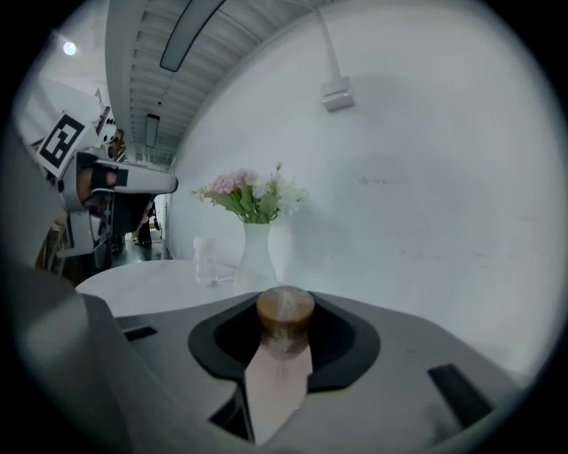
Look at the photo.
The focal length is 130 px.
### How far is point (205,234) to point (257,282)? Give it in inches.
31.4

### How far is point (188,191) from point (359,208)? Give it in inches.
62.3

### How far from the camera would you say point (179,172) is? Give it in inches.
69.1

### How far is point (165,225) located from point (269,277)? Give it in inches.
175.9

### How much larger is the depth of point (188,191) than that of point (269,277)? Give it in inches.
38.1

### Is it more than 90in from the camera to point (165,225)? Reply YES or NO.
YES

